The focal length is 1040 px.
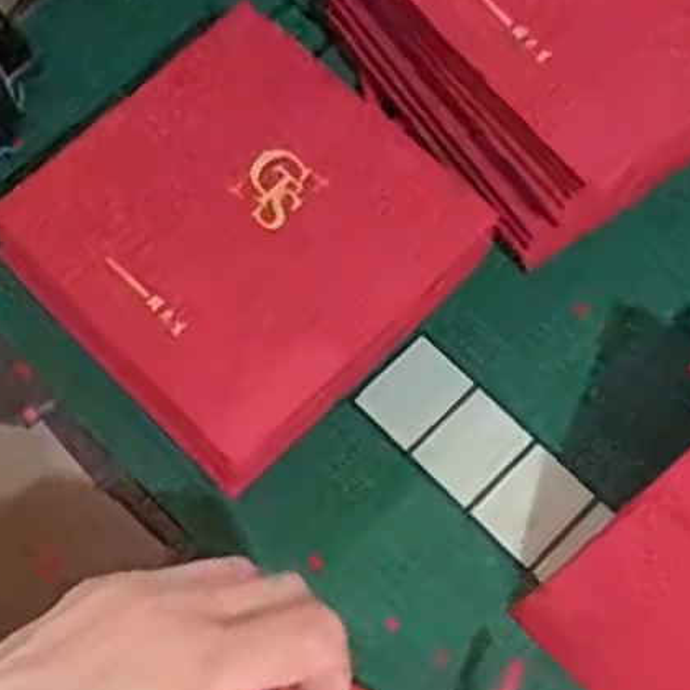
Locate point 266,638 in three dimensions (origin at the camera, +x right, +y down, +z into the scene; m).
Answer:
(-0.023, 0.084, 0.296)

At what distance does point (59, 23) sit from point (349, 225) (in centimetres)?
20.6

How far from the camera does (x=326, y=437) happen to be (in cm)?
40.5

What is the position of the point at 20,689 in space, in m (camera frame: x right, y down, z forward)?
(-0.090, 0.095, 0.279)

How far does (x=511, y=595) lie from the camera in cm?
39.4

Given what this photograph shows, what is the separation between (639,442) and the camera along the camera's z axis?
1.356ft

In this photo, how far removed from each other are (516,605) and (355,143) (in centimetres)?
18.5

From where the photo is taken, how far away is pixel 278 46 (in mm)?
413

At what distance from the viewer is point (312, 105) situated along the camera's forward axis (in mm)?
407

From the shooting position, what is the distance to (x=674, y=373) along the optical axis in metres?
0.42

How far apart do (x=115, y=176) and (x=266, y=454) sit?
0.401ft

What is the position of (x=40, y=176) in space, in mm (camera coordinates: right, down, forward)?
(-118, -65, 393)

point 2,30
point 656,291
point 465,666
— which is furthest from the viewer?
point 2,30

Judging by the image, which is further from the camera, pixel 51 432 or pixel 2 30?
pixel 2 30

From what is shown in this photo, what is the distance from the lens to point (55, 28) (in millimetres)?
501

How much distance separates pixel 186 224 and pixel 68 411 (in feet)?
0.29

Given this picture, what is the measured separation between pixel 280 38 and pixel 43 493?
0.669 ft

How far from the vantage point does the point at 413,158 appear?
402mm

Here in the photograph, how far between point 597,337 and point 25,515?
0.24 meters

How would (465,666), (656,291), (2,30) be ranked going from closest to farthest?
(465,666) < (656,291) < (2,30)

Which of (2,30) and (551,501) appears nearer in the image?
(551,501)

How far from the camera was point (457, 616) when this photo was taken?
15.38 inches

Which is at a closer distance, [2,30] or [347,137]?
[347,137]
